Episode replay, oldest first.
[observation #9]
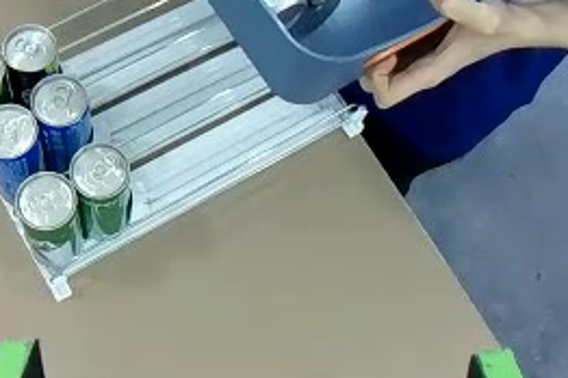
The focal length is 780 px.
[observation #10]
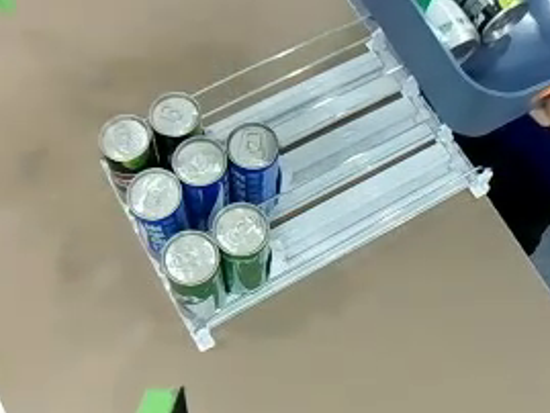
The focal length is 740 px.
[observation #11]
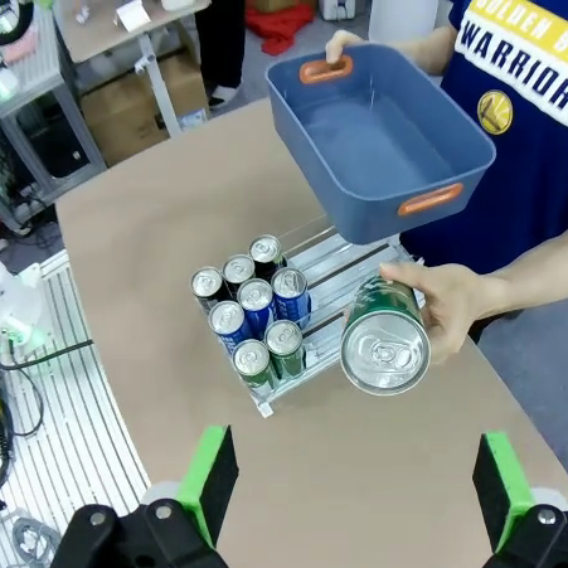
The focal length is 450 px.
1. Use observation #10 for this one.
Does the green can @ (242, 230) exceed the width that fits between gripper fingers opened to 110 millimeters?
no
